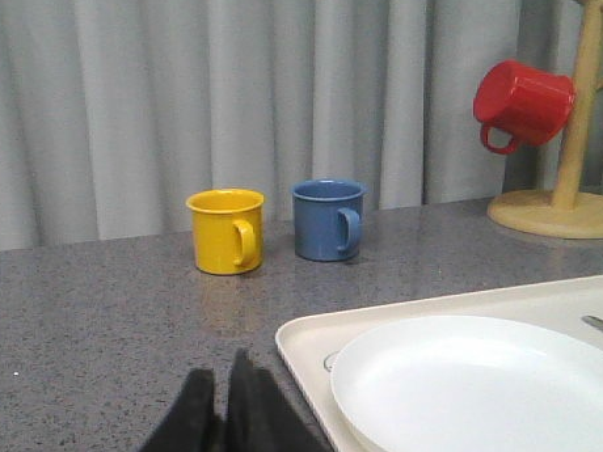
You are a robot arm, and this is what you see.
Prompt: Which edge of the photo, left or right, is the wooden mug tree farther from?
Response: Left.

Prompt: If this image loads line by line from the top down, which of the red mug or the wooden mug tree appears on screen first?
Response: The red mug.

